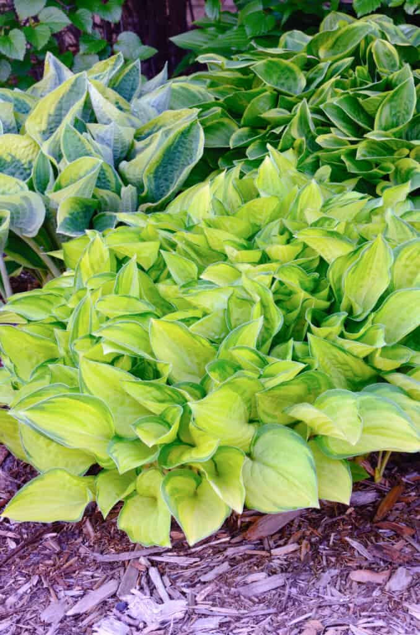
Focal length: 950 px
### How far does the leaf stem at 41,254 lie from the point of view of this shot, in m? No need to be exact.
1.60 metres.

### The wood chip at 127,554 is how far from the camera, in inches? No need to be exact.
48 inches.

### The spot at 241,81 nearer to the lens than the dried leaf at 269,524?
No.

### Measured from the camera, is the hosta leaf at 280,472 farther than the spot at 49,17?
No.

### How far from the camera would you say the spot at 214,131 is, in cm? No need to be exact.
181 centimetres.

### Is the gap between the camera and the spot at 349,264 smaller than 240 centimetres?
Yes.

